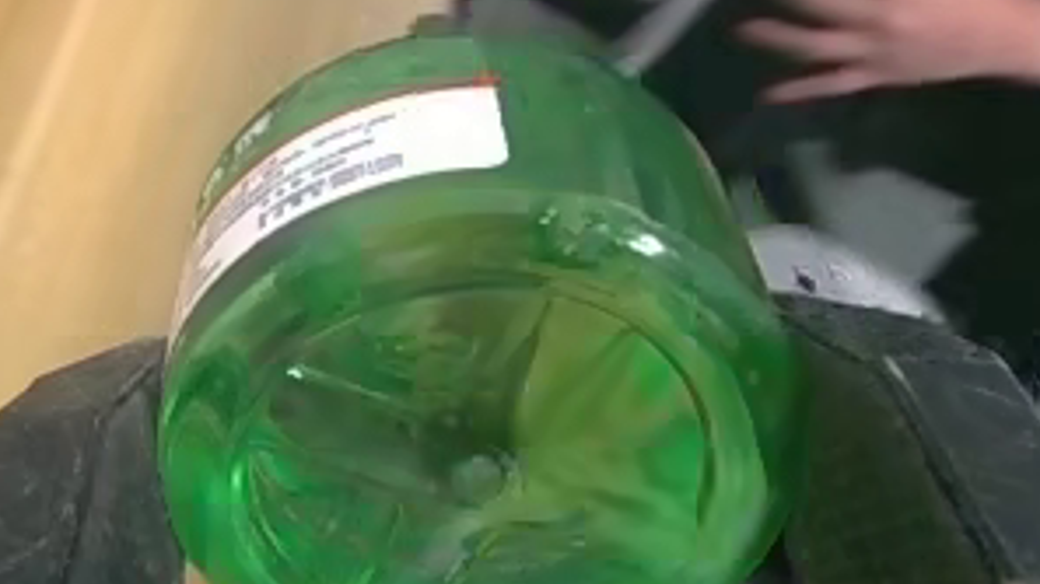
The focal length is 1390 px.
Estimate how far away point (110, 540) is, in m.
0.07
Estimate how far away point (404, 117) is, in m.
0.09
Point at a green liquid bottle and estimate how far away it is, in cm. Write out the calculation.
Position in the image: (481, 417)
Endpoints: (173, 335), (797, 394)
Size in the image = sqrt((797 - 173)^2 + (394 - 335)^2) = 627 px
Real size ≈ 3.9 cm
Depth = focal length * real size / size in the image = 1390 * 3.9 / 627 = 8.6 cm
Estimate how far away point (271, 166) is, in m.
0.09
